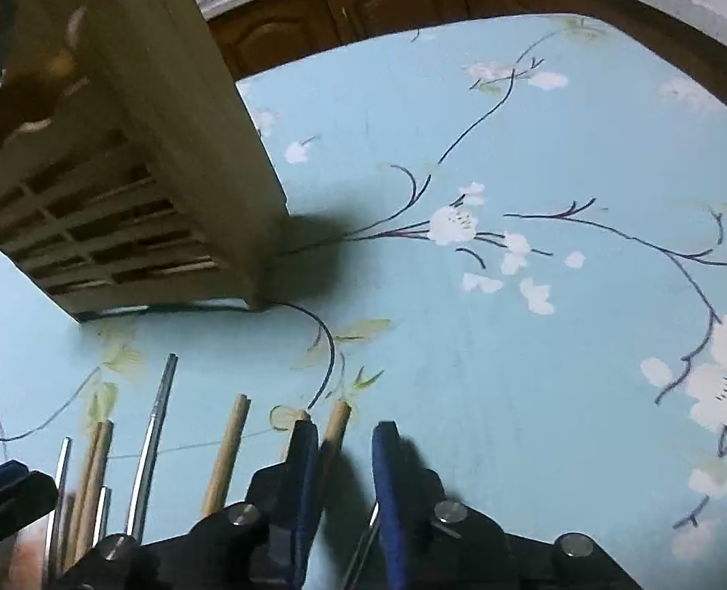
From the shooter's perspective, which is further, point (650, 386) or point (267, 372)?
point (267, 372)

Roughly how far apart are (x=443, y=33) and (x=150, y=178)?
1.008 feet

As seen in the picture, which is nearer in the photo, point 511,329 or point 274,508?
point 274,508

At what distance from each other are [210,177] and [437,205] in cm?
9.3

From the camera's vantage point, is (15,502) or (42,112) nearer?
(15,502)

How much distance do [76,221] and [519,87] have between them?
0.250 m

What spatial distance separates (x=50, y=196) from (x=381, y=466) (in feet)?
0.496

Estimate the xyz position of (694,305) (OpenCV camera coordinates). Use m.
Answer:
(0.116, 0.001, 0.114)

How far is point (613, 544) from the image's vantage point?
3.20 inches

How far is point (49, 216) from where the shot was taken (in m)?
0.134

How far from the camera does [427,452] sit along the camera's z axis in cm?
11.4

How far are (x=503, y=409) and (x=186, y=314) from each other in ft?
0.455

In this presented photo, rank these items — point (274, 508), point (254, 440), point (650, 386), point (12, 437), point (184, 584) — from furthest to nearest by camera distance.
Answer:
1. point (12, 437)
2. point (254, 440)
3. point (650, 386)
4. point (274, 508)
5. point (184, 584)

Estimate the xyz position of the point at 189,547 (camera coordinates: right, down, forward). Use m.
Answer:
(-0.033, 0.048, 0.065)

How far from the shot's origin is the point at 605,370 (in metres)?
0.112

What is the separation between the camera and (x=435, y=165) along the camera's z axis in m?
0.195

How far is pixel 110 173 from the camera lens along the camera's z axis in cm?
11.8

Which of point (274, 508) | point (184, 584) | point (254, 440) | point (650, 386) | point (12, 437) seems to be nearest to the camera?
point (184, 584)

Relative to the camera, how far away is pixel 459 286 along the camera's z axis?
147mm

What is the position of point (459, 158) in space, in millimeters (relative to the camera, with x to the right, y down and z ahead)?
(47, -67, 194)

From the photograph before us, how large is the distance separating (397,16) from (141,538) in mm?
1078

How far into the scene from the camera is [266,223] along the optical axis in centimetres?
17.7

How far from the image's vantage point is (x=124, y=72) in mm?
95
